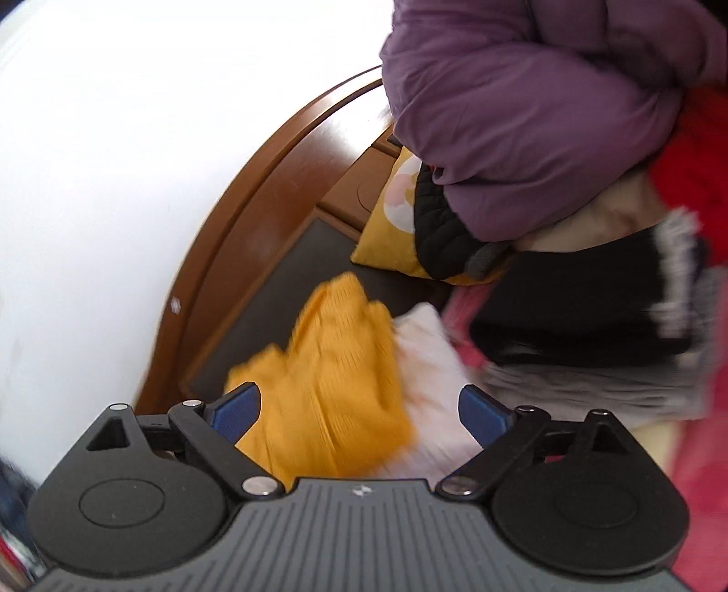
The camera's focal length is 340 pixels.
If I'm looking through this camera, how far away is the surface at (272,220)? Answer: 87.4 cm or so.
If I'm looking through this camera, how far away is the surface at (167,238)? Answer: 78.8 cm or so.
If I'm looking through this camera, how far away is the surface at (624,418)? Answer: 21.7 cm or so.
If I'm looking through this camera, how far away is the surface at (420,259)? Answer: 66.5 cm or so.
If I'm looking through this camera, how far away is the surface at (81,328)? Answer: 70.1 cm or so.
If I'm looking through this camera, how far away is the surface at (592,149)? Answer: 28.2 cm or so.
